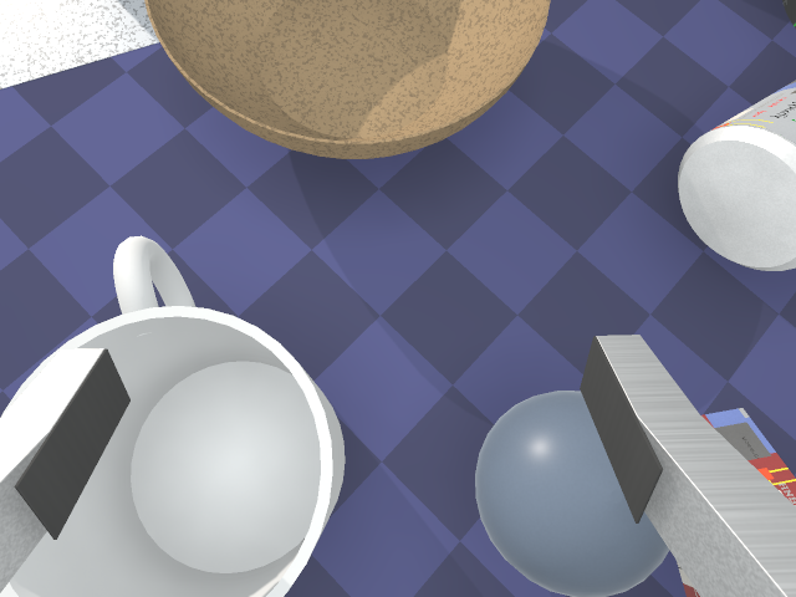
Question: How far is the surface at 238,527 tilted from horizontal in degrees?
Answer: 0

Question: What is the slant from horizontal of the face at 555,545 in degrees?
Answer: 38

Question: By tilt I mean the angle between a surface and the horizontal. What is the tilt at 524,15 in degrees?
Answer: 64

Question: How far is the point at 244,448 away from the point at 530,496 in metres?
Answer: 0.112

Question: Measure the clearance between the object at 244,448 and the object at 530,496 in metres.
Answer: 0.047

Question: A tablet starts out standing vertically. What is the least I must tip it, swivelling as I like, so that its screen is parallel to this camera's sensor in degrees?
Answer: 74

